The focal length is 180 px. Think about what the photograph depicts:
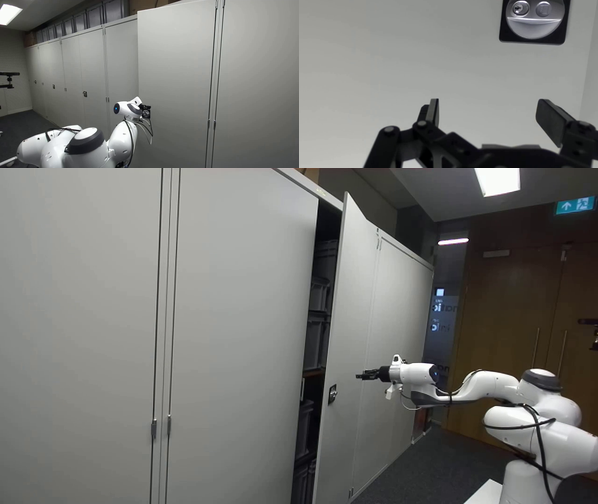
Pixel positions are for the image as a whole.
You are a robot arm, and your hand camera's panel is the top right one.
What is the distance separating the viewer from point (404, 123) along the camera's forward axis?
33.0 cm

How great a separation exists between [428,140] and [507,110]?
0.783 ft

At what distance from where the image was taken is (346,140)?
0.349m

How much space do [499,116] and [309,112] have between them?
35.5 cm

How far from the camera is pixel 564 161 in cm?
7.7

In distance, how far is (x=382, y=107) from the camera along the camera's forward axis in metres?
0.330

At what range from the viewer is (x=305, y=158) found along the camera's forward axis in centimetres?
36.5

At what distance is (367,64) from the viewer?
12.60 inches

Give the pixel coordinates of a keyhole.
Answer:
(519,9)

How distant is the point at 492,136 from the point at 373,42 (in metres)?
0.266

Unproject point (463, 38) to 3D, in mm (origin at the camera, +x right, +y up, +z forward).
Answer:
(25, 76, 295)

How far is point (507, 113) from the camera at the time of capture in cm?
30.9

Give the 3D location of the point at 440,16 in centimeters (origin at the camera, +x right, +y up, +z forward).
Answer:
(-1.3, 11.1, 29.3)

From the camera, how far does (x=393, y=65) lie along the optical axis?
1.036 feet

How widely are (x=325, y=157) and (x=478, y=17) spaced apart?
1.288ft
